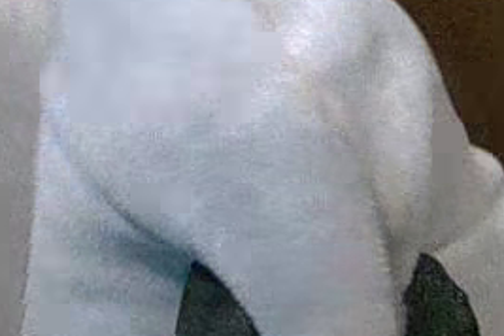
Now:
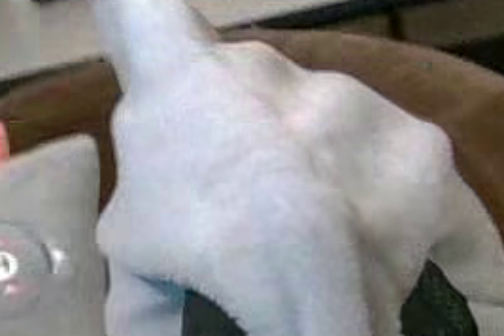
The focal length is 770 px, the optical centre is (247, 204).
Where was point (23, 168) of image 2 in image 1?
out of view
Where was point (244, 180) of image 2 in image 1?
moved
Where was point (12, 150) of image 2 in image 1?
out of view
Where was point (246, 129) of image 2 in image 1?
moved
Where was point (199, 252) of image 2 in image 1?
moved
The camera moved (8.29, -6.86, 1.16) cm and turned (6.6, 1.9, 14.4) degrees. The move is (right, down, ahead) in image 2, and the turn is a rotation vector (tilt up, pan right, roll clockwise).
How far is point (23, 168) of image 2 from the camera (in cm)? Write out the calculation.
Same point in image 1: out of view, so can't triangulate
Estimated depth: about 54.9 cm
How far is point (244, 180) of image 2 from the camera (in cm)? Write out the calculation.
Same point in image 1: it moved, so can't triangulate
Estimated depth: about 7.6 cm
